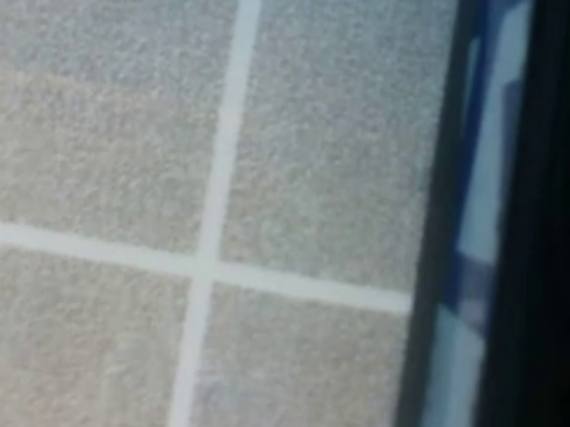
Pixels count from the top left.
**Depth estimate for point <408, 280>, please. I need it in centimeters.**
14.0 centimetres

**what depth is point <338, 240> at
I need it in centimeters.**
14.0 centimetres

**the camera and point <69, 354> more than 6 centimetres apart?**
Yes

